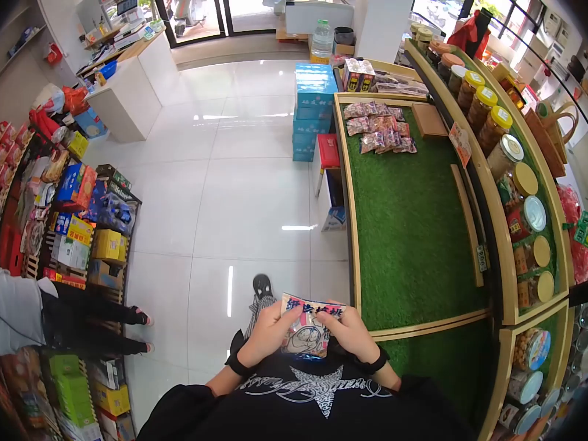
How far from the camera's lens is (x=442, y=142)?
97.6cm

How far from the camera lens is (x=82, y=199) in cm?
87.8

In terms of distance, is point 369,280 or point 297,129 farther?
point 297,129

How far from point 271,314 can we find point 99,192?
1.440m

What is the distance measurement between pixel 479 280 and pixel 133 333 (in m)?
2.072

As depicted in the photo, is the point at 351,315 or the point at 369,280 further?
the point at 369,280

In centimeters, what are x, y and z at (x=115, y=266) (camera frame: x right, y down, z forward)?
(-126.8, 33.7, 120.7)

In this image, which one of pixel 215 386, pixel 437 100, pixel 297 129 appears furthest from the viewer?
pixel 297 129

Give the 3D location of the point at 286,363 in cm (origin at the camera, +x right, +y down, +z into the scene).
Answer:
(-1.1, 23.9, 32.1)

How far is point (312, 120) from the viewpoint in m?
1.330

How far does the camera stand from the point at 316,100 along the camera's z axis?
1.164 meters

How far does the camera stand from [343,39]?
1.800m

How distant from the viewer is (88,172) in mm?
923

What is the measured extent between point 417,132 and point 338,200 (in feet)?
1.917

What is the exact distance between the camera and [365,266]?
819 millimetres

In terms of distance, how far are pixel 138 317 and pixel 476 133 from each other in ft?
6.479

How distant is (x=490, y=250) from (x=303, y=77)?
1.356 m

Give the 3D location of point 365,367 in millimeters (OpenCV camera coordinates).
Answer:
(121, 247, 307)

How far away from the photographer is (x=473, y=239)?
759 mm

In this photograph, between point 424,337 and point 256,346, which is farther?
point 424,337

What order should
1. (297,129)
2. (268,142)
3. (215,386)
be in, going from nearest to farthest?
(215,386) < (297,129) < (268,142)

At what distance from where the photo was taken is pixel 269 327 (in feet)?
1.039

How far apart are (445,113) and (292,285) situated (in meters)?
1.220
